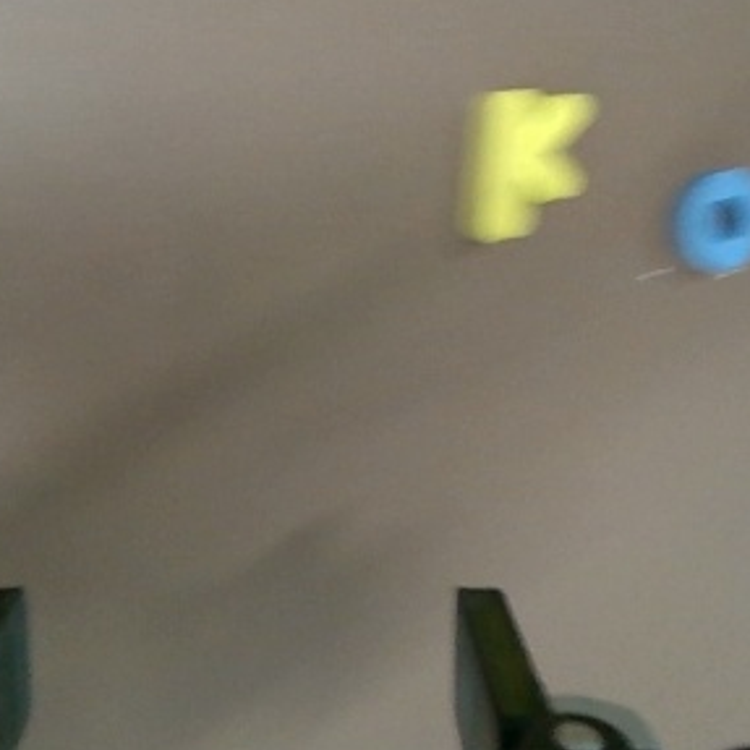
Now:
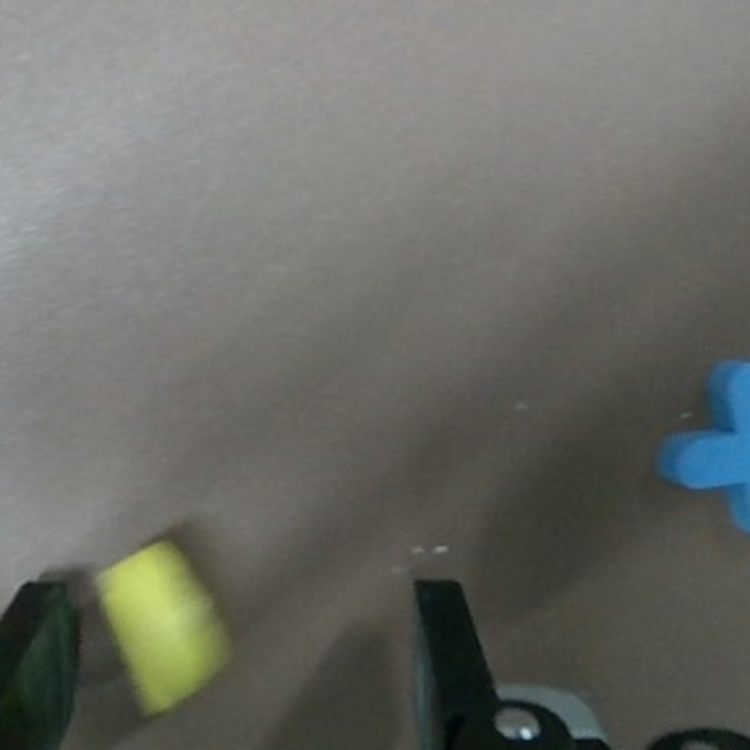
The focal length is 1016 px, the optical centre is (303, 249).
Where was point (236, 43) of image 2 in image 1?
out of view
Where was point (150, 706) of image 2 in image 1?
out of view
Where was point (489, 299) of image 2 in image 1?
out of view
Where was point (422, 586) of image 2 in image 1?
on the gripper
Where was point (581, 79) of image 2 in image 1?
out of view
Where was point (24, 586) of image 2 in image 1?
on the gripper
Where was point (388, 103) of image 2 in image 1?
out of view
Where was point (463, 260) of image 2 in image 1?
out of view
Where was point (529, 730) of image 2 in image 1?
on the gripper
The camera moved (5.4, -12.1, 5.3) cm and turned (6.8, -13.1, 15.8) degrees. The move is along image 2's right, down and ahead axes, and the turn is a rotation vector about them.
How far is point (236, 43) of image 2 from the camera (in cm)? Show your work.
Same point in image 1: out of view, so can't triangulate
Estimated depth ≈ 16.9 cm
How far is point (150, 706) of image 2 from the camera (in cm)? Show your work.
Same point in image 1: out of view, so can't triangulate
Estimated depth ≈ 15.7 cm
